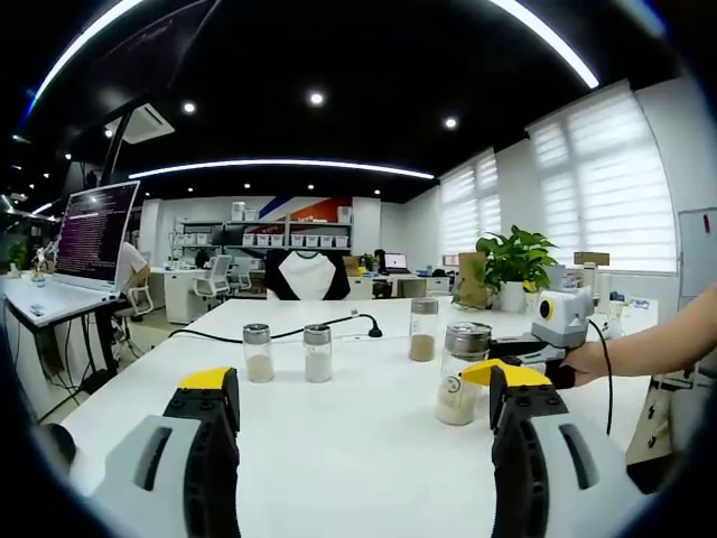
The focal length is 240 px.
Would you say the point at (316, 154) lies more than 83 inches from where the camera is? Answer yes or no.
Yes.

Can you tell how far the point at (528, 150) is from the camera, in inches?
That's 84.0 inches.

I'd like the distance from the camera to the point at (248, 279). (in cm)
Somewhere near 378.7 centimeters.

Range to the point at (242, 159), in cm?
Somewhere near 305.7 centimeters.

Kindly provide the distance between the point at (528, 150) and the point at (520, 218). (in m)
Roughly 0.875 meters in a straight line.

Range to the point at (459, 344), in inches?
It's about 8.6 inches away.

